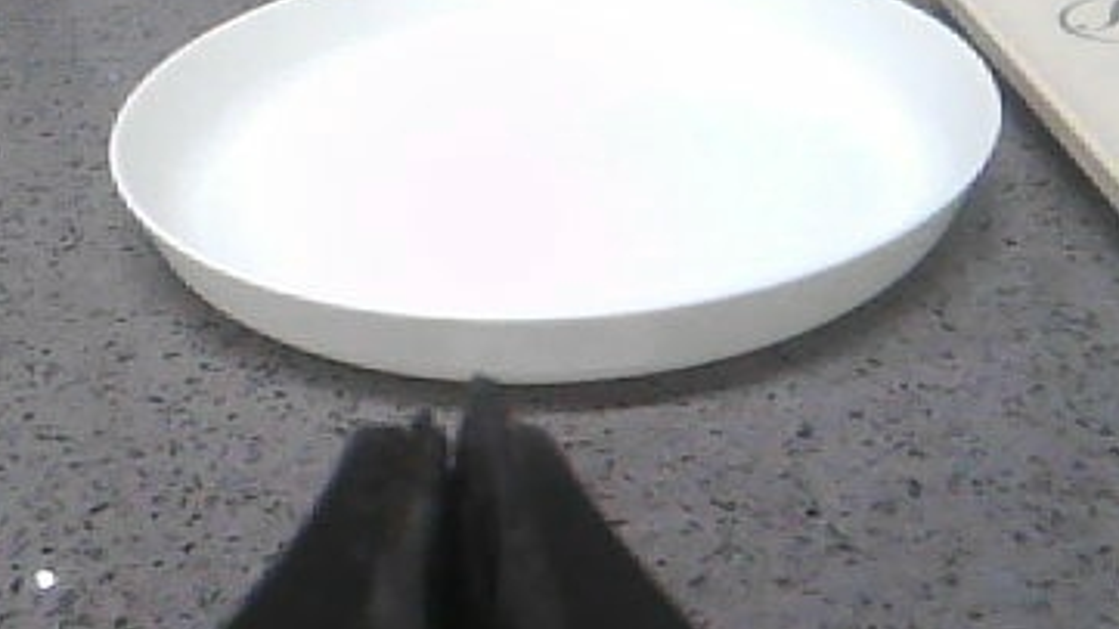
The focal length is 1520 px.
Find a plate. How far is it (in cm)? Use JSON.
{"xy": [550, 162], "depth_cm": 34.1}
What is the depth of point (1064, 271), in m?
0.287
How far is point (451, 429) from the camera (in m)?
0.255
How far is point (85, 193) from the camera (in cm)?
35.1
